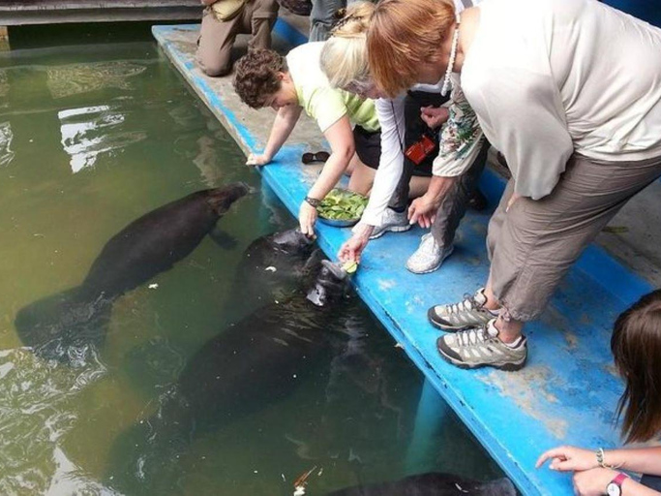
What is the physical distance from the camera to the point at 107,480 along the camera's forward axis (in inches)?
112

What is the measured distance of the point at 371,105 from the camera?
402cm

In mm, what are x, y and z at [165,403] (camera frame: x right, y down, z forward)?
(-742, 701, 3184)

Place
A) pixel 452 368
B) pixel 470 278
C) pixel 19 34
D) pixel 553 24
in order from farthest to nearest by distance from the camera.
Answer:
1. pixel 19 34
2. pixel 470 278
3. pixel 452 368
4. pixel 553 24

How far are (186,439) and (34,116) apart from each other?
156 inches

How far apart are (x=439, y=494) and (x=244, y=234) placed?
2193mm

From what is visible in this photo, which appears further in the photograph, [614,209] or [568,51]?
[614,209]

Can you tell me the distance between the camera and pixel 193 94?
644 cm

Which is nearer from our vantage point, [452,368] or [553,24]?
[553,24]

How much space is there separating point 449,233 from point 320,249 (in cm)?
89

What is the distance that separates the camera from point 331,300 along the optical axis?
148 inches

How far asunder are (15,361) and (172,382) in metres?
0.78

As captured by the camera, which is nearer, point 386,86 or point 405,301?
point 386,86

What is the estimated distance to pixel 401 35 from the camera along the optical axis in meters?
2.26

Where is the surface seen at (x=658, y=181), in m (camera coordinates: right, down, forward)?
(1.94, -0.39, 4.23)

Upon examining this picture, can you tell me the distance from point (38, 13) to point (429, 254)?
5.80m

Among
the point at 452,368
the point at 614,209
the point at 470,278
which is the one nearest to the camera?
the point at 614,209

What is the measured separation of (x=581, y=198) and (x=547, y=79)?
534 millimetres

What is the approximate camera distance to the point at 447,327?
3282mm

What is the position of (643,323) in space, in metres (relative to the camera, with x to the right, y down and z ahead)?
(0.91, 0.22, 2.08)

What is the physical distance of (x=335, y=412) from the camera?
323 cm

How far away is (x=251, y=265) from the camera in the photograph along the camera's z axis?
407 centimetres

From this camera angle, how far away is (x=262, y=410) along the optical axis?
10.4 feet
